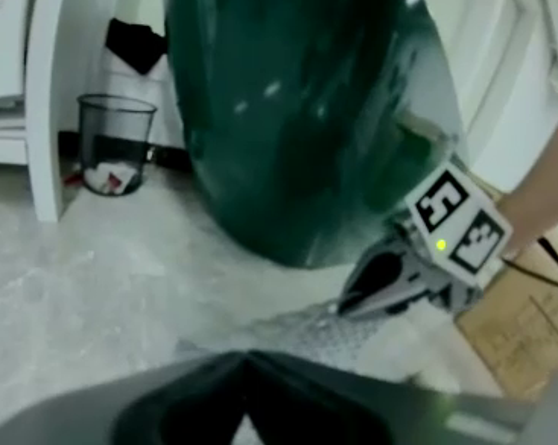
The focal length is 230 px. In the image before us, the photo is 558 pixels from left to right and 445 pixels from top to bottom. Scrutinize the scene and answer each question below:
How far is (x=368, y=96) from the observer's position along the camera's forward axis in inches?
12.70

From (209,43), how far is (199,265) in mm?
450

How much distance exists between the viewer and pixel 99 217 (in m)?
0.486

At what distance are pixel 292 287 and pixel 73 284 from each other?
1.656ft

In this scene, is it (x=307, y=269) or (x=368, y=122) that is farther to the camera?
(x=307, y=269)

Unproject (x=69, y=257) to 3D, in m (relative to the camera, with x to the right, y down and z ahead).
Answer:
(-0.434, 0.068, 0.355)

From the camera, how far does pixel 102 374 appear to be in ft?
0.767

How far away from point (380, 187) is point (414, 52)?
274mm

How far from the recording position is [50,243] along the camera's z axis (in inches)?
13.89

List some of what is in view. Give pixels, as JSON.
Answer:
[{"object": "black wire bin", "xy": [116, 146]}]

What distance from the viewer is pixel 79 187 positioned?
0.542 m

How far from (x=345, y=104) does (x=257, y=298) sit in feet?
1.395

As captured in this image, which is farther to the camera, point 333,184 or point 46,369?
point 333,184

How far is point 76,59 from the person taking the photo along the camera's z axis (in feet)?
1.421

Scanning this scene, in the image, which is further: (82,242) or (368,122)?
(82,242)

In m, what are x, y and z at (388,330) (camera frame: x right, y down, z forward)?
(0.328, 0.308, 0.611)

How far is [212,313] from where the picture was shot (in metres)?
0.420

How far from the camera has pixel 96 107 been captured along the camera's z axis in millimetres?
427
